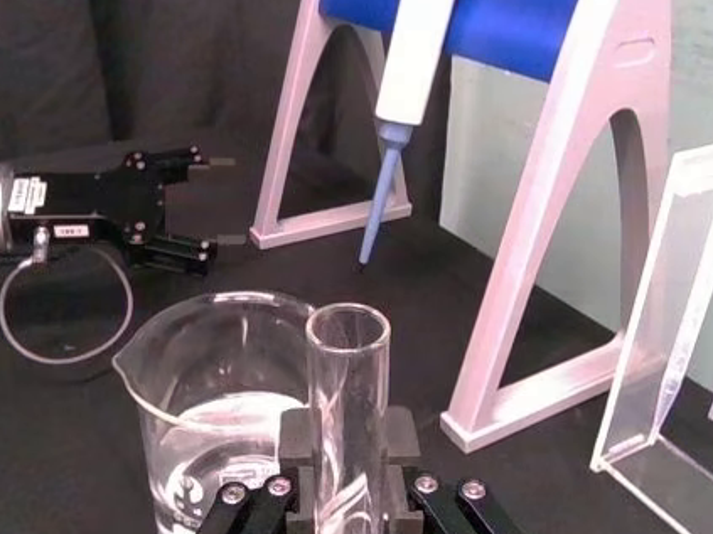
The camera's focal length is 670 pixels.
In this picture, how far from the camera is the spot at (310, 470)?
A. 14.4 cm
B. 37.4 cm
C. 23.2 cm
A
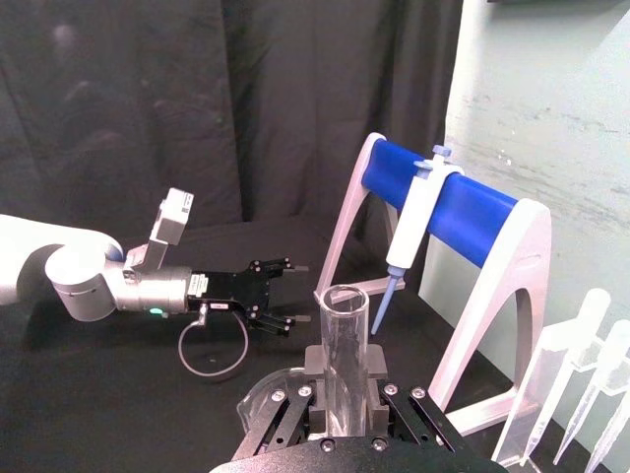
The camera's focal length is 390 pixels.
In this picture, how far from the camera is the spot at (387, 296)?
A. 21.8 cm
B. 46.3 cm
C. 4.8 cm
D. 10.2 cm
B
